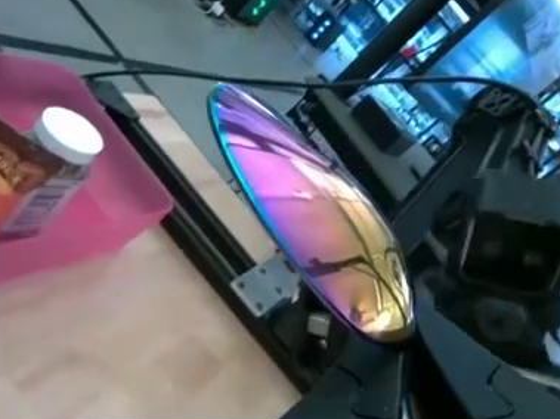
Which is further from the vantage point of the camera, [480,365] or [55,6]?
[55,6]

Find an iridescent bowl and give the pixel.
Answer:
(312, 219)

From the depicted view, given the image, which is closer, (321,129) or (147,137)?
(147,137)

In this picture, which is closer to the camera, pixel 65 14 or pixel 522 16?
pixel 522 16

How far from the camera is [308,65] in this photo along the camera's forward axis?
5253mm

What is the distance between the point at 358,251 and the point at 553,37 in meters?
1.06

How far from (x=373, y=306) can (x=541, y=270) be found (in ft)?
0.52

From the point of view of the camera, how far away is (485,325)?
0.20 meters

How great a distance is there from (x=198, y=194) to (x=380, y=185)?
0.35m

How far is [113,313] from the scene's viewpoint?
43.4 cm

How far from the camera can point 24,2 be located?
92.70 inches

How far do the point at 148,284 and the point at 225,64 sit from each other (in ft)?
11.01

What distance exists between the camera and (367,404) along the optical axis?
0.06 meters

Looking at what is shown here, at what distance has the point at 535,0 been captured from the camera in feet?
2.49

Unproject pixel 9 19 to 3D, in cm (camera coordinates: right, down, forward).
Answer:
(-109.0, -77.2, 218.3)

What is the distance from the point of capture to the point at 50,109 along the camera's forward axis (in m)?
0.38

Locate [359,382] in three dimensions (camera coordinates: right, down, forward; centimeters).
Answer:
(1.1, 2.5, 6.6)

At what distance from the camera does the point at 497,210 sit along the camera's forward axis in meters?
0.20
